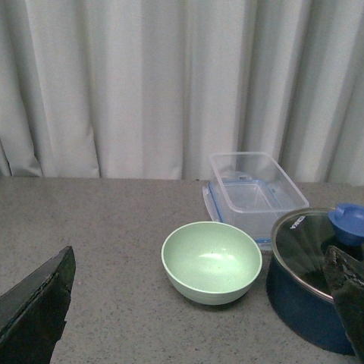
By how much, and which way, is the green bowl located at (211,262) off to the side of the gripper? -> Best guess: 0.057 m right.
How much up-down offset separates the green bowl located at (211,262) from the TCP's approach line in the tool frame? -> Go 0.264 m down.
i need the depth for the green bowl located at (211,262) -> Roughly 0.464 m.
